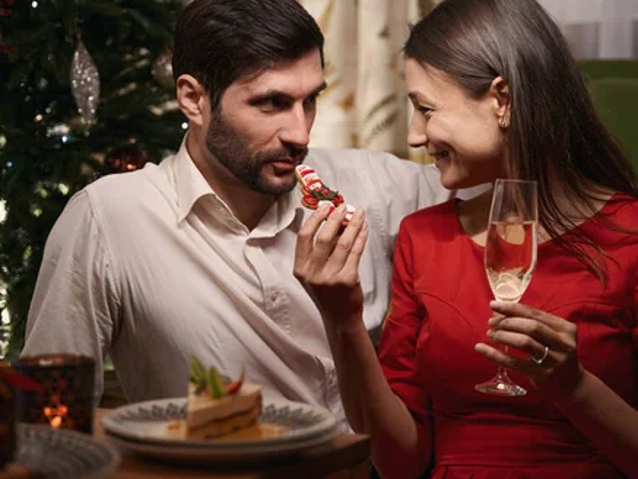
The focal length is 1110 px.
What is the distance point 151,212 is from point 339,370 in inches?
21.4

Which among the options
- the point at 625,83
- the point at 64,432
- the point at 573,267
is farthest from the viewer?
the point at 625,83

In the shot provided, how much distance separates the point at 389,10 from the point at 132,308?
2.10m

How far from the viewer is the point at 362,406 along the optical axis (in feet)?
5.83

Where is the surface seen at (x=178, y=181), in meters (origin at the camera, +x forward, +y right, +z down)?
(2.11, -0.27, -0.11)

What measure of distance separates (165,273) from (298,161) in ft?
1.08

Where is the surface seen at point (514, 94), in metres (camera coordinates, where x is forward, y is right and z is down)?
(1.87, 0.33, -0.24)

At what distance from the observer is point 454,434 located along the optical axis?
1.89 m

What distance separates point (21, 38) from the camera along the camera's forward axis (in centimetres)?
325

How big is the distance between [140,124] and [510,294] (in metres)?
2.11

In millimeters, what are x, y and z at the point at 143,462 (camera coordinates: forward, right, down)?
(1155, -182, 231)

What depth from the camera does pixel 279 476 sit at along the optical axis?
3.68 ft

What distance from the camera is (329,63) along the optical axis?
155 inches

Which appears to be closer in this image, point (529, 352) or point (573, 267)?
point (529, 352)

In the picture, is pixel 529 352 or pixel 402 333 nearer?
pixel 529 352

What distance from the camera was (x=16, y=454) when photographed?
106 cm

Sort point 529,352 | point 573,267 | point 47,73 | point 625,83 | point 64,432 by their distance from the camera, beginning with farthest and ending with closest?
1. point 47,73
2. point 625,83
3. point 573,267
4. point 529,352
5. point 64,432

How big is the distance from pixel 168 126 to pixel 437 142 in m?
1.71

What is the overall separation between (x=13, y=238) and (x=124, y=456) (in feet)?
7.77

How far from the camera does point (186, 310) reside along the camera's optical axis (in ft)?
6.66

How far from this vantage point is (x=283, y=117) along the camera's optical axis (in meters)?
2.08

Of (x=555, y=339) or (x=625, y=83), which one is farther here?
(x=625, y=83)

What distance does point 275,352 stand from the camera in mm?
2068
